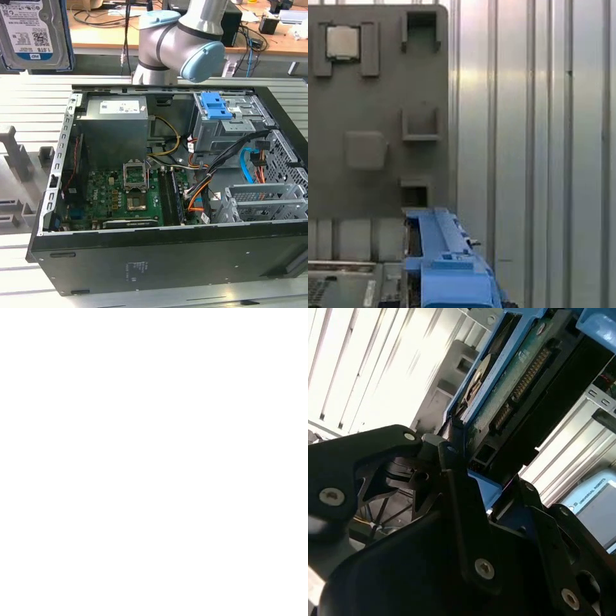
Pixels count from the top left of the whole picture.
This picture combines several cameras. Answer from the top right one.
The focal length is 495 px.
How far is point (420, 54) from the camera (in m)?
0.504
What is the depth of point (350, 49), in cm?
49.6
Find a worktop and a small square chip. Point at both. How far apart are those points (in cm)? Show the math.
Worktop: pixel (615, 144), depth: about 51.4 cm
Small square chip: pixel (344, 41), depth: about 49.5 cm
Gap in the image plane: about 29.9 cm
Depth gap = 51.4 - 49.5 = 1.9 cm
Total distance = sqrt(gap in the image plane^2 + depth gap^2) = sqrt(29.9^2 + 1.9^2) = 30.0 cm
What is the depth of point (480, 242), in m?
0.507
